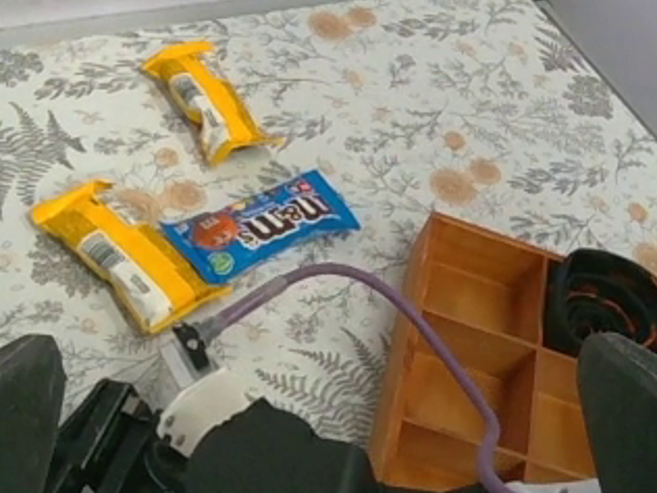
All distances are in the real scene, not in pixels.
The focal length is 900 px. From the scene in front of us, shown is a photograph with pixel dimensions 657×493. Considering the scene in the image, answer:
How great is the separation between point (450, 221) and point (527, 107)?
9.26 inches

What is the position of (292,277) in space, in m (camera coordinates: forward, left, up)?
(0.621, 0.025, -0.021)

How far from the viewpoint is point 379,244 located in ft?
2.23

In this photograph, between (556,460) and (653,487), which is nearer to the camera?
(653,487)

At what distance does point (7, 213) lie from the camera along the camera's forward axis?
1.995ft

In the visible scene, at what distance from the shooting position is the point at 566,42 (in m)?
0.91

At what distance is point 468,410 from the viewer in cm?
60.4

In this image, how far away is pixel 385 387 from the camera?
578 mm

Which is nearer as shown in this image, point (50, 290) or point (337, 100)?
point (50, 290)

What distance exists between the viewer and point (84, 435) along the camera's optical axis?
0.43 meters

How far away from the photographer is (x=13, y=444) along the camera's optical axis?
126 millimetres

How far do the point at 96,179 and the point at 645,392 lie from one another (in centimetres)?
54.9

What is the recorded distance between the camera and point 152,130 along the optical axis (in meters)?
0.69

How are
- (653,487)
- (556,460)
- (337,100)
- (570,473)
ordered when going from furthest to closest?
(337,100)
(556,460)
(570,473)
(653,487)

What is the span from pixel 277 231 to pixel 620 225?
316mm

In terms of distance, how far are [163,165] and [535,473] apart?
34.3cm

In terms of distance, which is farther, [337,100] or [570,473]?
[337,100]

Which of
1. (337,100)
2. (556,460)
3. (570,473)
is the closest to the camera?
(570,473)

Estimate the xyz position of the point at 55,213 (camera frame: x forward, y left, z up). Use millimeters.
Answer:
(600, 183, 22)

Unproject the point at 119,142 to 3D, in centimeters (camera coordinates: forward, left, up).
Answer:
(67.2, 15.7, 7.8)

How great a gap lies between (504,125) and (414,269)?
0.777 ft

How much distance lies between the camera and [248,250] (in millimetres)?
615

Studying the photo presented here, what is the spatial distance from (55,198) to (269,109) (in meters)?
0.20
